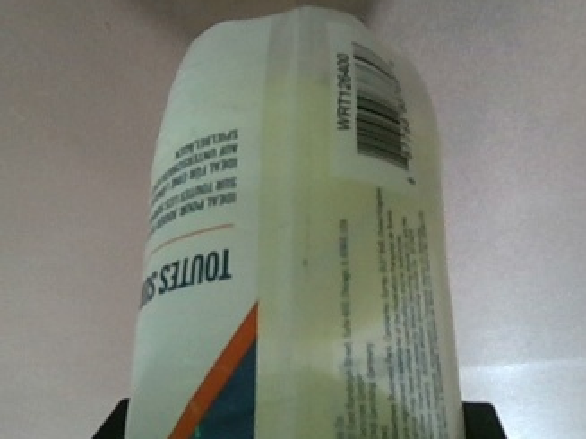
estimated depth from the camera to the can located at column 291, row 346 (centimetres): 11.4
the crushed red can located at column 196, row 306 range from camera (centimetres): crushed red can not found
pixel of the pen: no pen in this image
